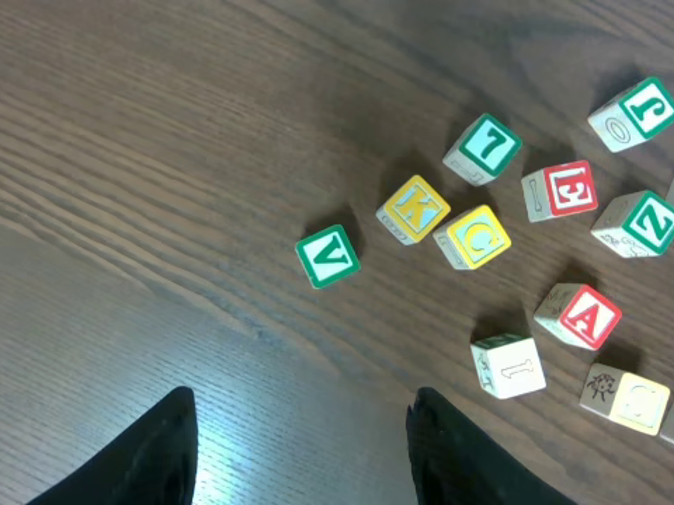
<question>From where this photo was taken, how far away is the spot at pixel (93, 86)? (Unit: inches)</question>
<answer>11.5 inches.</answer>
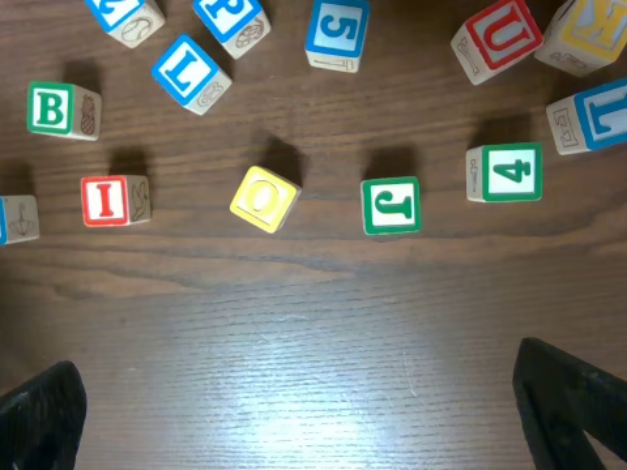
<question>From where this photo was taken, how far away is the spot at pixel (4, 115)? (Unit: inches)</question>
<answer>10.8 inches.</answer>
